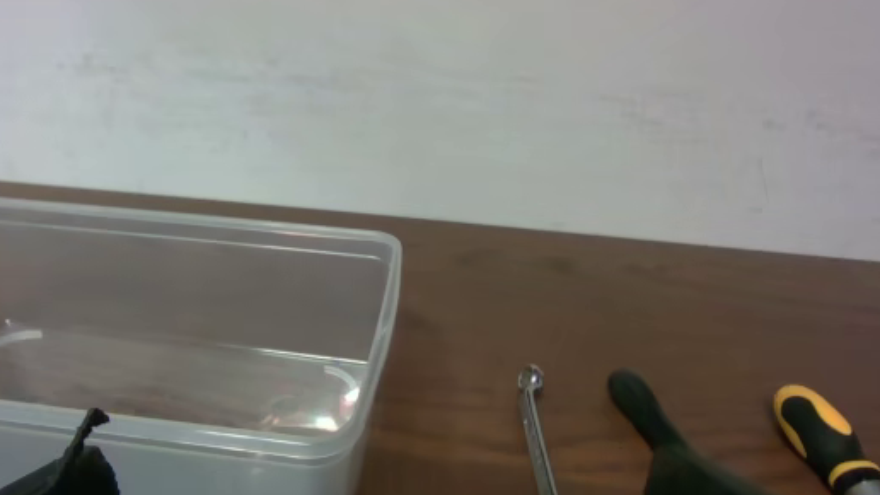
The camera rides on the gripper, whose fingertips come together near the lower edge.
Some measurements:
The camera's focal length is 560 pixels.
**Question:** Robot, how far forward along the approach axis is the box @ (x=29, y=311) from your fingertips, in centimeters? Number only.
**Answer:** 28.3

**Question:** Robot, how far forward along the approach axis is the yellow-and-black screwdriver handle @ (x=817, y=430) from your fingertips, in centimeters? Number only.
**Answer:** 18.6

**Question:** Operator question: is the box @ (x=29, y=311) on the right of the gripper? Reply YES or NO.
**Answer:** NO

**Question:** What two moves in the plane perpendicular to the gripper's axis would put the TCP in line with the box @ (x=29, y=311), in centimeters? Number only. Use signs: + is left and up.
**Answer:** (25.3, -10.9)

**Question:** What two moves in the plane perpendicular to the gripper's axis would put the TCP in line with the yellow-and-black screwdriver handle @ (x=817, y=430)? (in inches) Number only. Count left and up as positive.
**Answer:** (-10.1, -5.4)

